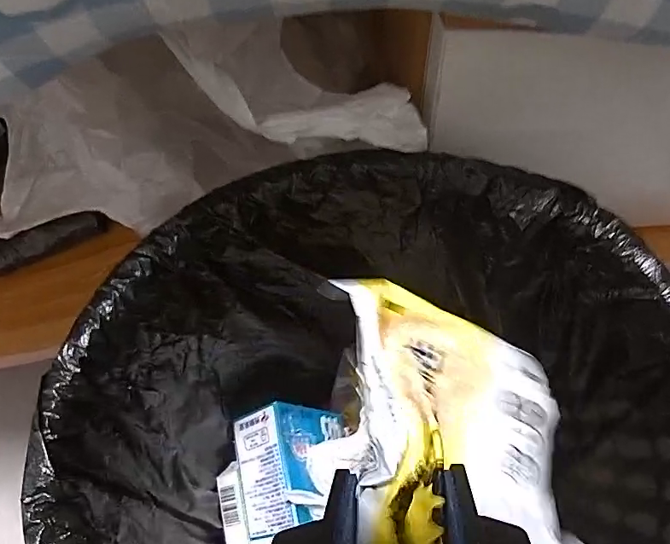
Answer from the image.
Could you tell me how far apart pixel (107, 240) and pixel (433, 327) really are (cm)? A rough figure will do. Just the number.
25
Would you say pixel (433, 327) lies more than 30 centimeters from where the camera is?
no
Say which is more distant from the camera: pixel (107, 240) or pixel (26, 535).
pixel (107, 240)
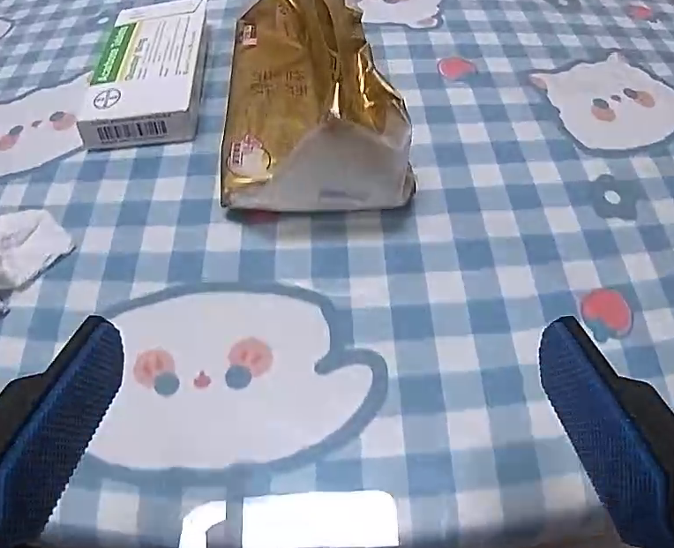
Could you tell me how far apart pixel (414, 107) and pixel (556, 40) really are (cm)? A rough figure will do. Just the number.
13
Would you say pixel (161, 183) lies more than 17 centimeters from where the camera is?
yes
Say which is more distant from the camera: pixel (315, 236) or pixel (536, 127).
pixel (536, 127)
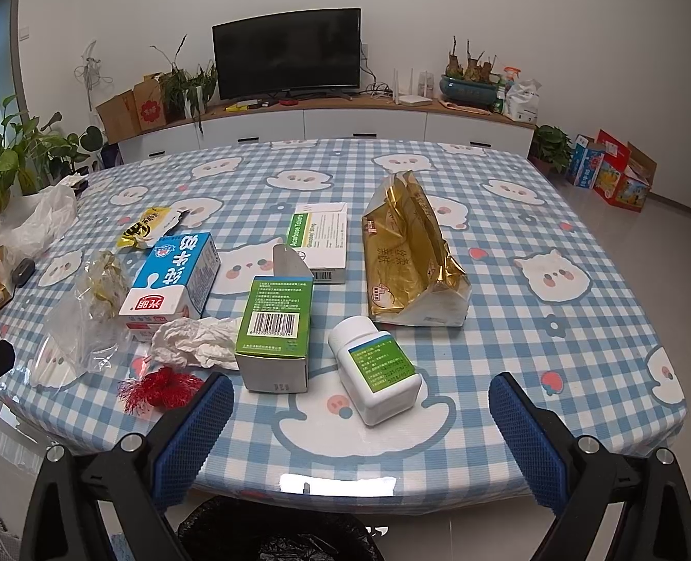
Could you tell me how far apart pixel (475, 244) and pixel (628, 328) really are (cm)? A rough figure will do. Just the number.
21
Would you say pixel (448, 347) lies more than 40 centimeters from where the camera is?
no
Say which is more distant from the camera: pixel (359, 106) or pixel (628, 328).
pixel (359, 106)
